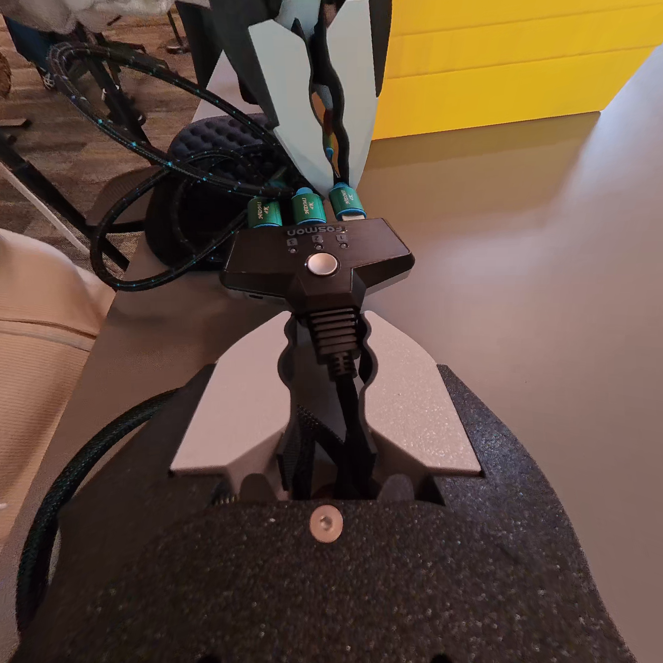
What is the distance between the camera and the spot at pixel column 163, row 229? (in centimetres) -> The depth is 20.9 centimetres.
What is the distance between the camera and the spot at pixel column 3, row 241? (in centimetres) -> The spot at pixel column 3, row 241 sits about 20.0 centimetres away.
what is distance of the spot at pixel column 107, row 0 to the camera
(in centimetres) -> It's about 19.4 centimetres away.
